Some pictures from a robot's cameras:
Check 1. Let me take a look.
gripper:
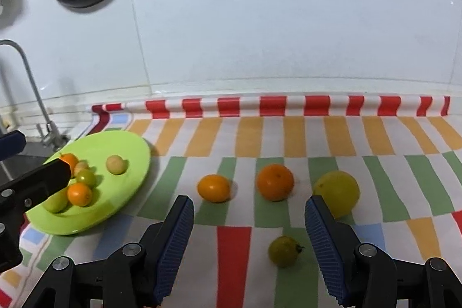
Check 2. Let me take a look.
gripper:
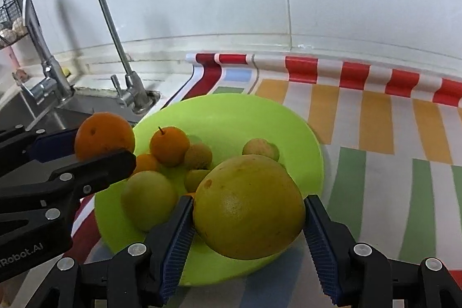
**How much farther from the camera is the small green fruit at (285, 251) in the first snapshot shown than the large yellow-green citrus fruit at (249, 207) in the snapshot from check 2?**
0.114 meters

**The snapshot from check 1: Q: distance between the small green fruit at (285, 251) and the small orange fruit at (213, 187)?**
0.110 meters

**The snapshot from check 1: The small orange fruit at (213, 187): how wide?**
0.041 meters

